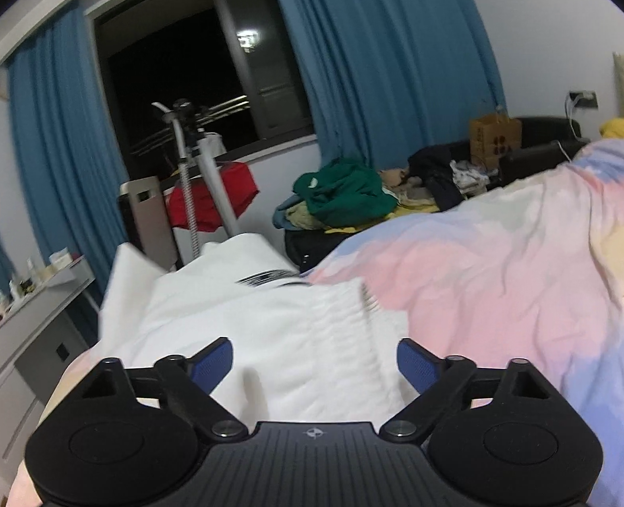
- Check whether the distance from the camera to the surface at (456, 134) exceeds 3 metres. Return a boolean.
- false
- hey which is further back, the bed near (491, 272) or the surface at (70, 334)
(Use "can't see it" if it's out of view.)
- the surface at (70, 334)
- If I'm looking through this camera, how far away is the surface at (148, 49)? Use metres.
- approximately 1.46 metres
